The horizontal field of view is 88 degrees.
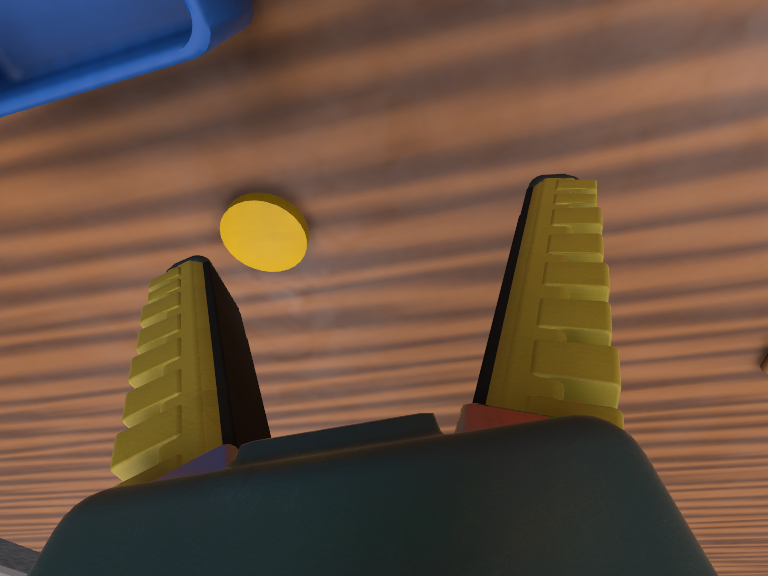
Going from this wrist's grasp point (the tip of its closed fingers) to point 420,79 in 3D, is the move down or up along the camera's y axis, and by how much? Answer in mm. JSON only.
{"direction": "up", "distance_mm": 63}

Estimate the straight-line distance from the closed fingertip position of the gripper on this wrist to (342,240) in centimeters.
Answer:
5.6

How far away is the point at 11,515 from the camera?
475 mm

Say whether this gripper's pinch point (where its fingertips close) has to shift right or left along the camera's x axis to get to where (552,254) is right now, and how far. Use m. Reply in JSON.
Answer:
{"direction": "right", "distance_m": 0.043}

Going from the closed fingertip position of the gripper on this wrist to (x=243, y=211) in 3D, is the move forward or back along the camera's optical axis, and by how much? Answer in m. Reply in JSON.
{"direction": "forward", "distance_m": 0.034}

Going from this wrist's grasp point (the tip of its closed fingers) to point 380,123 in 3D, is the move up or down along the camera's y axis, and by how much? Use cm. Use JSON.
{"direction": "up", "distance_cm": 5.2}

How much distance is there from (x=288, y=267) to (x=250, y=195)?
3.9cm

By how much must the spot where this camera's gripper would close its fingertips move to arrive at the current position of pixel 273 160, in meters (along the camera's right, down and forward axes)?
(-0.041, -0.041, 0.026)

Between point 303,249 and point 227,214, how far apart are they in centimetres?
3.6

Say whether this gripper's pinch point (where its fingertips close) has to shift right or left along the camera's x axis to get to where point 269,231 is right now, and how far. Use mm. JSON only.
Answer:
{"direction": "left", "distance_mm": 46}

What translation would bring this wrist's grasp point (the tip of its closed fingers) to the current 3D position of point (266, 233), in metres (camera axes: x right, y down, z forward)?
(-0.048, -0.012, 0.039)

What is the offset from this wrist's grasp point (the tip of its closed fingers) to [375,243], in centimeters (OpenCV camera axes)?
(0.1, -0.9, 5.3)

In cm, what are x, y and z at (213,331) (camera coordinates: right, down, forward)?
(-4.4, 1.1, 10.2)

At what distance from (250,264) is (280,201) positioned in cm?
3.8

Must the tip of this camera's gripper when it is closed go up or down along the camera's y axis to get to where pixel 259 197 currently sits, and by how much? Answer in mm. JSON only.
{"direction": "up", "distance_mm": 27}

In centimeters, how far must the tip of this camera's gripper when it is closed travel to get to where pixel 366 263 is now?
6.2

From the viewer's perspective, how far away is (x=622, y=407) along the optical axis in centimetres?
28.2

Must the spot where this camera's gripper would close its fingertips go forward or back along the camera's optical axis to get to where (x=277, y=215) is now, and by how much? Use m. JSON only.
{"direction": "forward", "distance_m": 0.035}

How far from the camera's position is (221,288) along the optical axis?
13.5 centimetres

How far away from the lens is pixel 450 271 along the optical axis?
0.667ft
